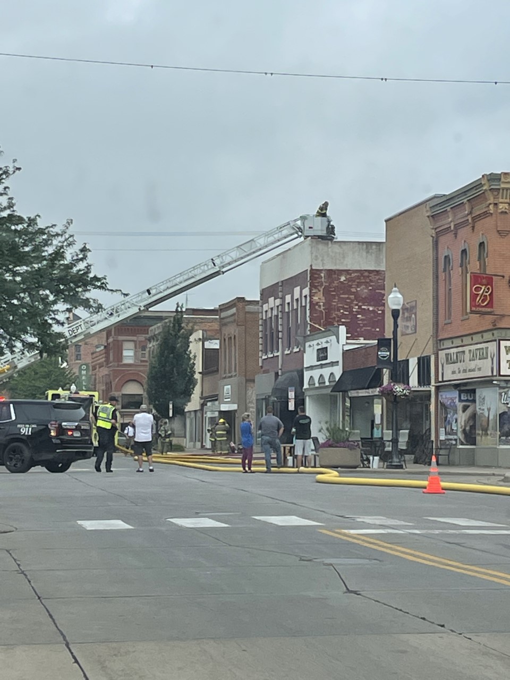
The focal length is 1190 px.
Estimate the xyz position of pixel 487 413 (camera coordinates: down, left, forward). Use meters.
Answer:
(2.33, -7.36, 37.59)

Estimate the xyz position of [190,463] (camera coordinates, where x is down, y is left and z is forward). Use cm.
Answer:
(393, 204, 3781)

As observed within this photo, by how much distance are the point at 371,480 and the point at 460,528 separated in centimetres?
1017

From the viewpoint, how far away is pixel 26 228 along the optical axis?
120ft

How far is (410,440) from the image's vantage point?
43.0 meters

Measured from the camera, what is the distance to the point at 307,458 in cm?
3403

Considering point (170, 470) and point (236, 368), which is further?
point (236, 368)

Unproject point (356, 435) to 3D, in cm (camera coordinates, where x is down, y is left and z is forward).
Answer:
(304, -323, 3784)

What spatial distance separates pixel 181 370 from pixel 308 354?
1959 centimetres

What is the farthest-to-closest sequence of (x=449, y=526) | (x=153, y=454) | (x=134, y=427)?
1. (x=153, y=454)
2. (x=134, y=427)
3. (x=449, y=526)

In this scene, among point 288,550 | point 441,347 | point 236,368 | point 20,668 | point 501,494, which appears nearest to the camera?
point 20,668

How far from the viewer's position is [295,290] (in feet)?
192

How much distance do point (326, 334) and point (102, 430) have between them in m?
23.5

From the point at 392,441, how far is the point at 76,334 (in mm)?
34052

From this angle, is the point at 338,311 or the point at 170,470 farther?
the point at 338,311

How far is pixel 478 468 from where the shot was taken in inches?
1410

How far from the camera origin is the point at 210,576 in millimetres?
11062

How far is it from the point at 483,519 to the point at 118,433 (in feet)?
123

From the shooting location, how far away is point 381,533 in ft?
49.1

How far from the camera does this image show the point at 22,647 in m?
7.80

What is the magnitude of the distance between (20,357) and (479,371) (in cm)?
3166

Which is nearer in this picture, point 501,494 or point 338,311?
point 501,494

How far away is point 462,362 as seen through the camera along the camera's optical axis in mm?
38844
